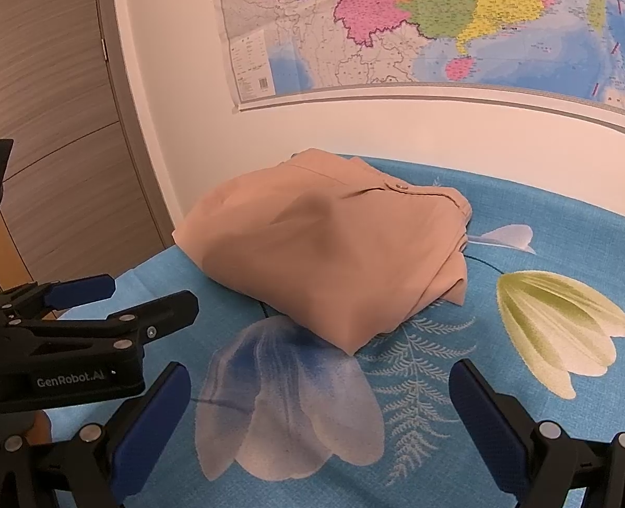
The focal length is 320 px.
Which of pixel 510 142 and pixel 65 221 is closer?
pixel 510 142

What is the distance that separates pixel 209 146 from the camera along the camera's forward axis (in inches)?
33.06

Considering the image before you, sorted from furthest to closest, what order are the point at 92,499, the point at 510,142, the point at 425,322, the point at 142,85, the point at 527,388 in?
the point at 142,85 → the point at 510,142 → the point at 425,322 → the point at 527,388 → the point at 92,499

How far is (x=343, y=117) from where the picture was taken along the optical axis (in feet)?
1.539

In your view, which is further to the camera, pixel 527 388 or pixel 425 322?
pixel 425 322

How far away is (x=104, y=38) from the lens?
975 millimetres

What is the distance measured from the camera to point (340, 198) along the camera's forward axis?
0.291 m

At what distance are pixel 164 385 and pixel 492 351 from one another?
0.607ft

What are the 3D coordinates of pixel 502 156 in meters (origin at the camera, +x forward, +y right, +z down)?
(0.317, 0.217, -0.116)

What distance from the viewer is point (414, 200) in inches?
12.59

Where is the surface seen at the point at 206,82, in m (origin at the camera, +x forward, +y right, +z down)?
(0.705, -0.266, -0.435)

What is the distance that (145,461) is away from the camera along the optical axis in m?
0.066

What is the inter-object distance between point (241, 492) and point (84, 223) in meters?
1.441

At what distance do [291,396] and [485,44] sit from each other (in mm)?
391

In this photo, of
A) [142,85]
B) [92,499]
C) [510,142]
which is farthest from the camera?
[142,85]

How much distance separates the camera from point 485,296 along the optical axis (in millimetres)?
226

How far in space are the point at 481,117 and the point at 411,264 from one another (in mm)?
228

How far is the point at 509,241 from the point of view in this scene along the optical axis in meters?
0.318

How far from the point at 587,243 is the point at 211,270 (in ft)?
1.306

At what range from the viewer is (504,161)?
316mm

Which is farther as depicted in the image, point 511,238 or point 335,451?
point 511,238

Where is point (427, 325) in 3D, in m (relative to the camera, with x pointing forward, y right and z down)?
(0.214, 0.081, 0.049)

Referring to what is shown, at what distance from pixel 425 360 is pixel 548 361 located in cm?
8.2
